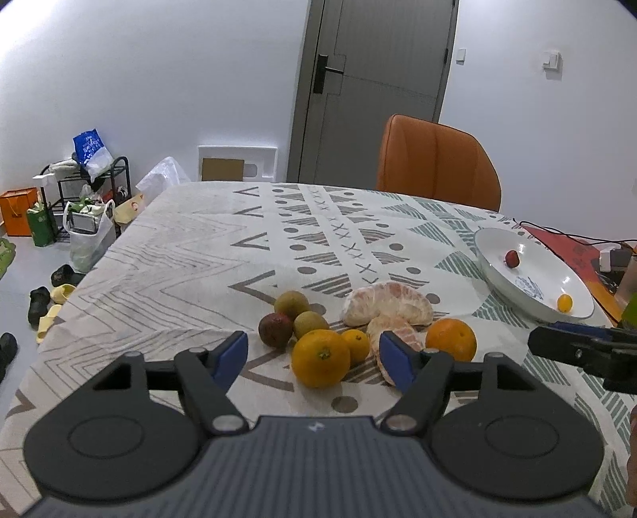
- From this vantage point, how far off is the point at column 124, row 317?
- 20.5 cm
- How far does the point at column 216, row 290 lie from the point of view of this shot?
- 24.9 cm
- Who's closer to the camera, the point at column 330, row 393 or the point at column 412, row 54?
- the point at column 330, row 393
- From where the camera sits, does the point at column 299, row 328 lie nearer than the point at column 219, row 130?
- yes
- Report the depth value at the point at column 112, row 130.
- 133.7 cm
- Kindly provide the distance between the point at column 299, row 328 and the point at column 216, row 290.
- 8.7 cm
